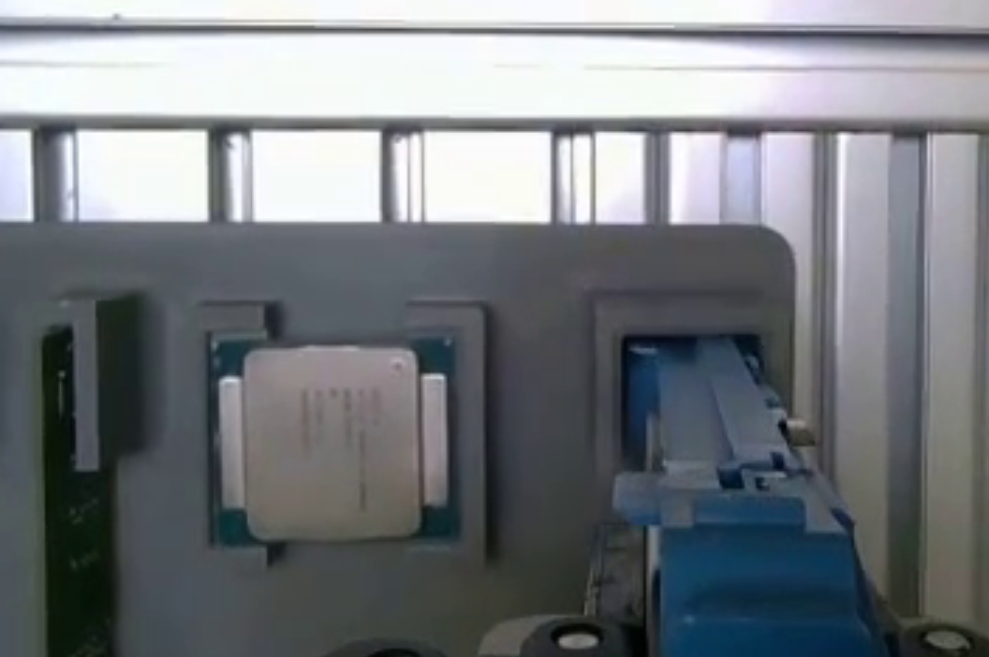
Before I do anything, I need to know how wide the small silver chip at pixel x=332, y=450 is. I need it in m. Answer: Something like 0.038 meters.
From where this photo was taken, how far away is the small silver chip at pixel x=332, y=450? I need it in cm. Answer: It's roughly 23.8 centimeters from the lens.
